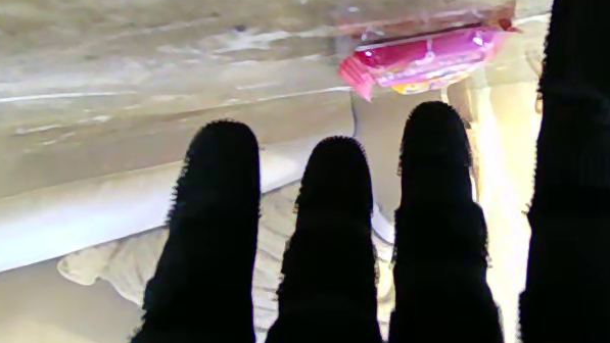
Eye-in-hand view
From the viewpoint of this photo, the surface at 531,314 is 0.106 m away.
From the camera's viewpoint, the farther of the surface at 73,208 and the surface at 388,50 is the surface at 73,208.
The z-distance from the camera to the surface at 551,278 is 0.106 m.
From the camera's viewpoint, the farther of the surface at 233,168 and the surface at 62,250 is the surface at 62,250.
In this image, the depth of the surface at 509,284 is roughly 0.462 m.
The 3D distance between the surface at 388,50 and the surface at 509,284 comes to 0.327 m.
